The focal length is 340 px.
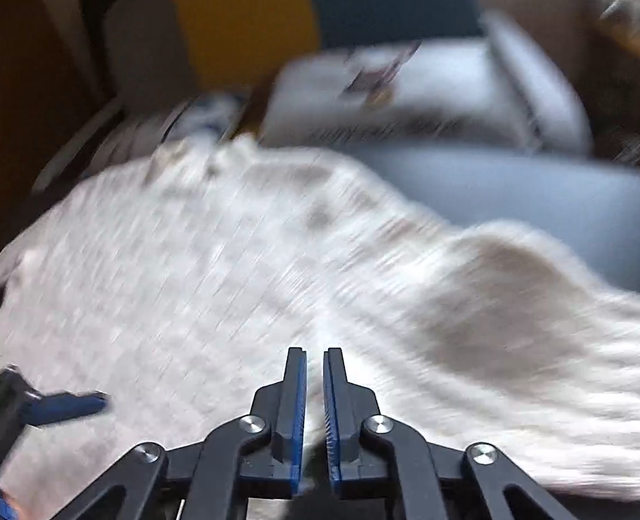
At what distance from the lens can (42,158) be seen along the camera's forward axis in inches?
42.80

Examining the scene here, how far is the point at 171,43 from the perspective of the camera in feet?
2.561

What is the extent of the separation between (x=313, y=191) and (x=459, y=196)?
0.138 metres

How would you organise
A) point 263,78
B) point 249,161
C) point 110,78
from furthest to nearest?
point 110,78, point 263,78, point 249,161

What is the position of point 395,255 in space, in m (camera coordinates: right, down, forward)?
(0.057, -0.004, 0.255)

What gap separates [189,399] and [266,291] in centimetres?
10.3

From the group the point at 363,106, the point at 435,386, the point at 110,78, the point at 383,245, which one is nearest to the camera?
the point at 435,386

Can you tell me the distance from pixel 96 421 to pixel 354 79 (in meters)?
0.684

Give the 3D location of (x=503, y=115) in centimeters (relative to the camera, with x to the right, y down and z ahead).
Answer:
(32.4, -25.6, 50.1)

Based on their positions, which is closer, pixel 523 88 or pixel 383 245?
pixel 383 245

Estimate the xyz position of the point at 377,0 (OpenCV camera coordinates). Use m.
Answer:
(0.131, -0.579, 0.590)

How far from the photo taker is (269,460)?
69 mm

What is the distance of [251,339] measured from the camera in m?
0.238

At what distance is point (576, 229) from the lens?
0.242m

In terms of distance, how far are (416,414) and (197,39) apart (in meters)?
0.990

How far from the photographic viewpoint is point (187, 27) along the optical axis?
2.416ft

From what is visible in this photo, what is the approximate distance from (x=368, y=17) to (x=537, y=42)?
55.8 centimetres

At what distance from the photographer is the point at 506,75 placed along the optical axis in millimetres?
499

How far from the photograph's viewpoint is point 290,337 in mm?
230

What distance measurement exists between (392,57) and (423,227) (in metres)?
0.543

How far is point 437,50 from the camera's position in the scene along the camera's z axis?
1.981 feet

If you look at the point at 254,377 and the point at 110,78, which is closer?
the point at 254,377

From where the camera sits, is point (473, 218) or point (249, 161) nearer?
point (473, 218)
